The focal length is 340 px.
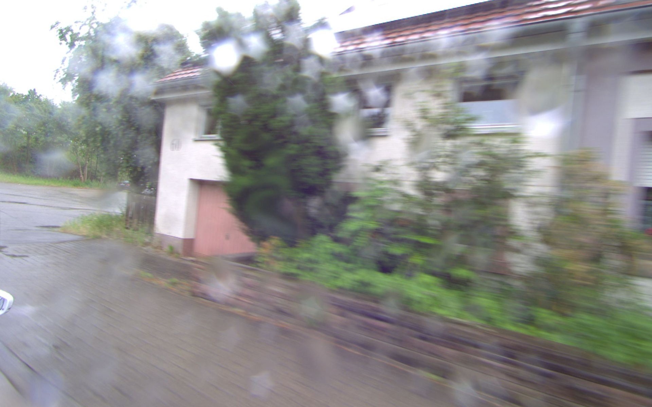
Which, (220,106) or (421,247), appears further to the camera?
(220,106)

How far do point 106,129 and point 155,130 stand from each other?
1408 millimetres

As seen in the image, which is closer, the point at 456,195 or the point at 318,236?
the point at 456,195

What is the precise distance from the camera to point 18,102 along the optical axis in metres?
42.4

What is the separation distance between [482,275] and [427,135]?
199cm

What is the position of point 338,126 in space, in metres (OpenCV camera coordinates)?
(0.16, -1.15, 4.61)

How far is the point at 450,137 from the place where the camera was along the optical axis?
3.85 metres

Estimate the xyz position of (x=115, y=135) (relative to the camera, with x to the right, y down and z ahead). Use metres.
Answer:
(-5.82, -2.05, 9.19)

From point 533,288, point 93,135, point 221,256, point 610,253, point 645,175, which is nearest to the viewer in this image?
point 610,253

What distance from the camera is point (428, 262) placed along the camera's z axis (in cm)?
402

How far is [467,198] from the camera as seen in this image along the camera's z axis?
4.82m

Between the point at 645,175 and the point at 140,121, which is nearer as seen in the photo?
the point at 645,175

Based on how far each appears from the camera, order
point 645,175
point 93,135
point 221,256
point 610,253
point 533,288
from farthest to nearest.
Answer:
point 93,135 → point 221,256 → point 645,175 → point 533,288 → point 610,253

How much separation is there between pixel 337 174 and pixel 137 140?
740 centimetres

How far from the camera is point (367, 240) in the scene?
4167 millimetres

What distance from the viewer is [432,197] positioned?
171 inches

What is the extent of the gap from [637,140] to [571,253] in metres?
2.06

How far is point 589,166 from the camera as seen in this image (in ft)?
11.0

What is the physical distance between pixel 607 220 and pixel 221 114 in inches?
187

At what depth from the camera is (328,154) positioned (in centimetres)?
460

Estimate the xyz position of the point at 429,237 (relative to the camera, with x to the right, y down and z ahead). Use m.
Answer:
(1.23, 0.28, 4.03)

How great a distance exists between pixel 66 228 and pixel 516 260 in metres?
10.7

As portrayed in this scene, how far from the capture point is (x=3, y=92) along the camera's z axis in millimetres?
37729
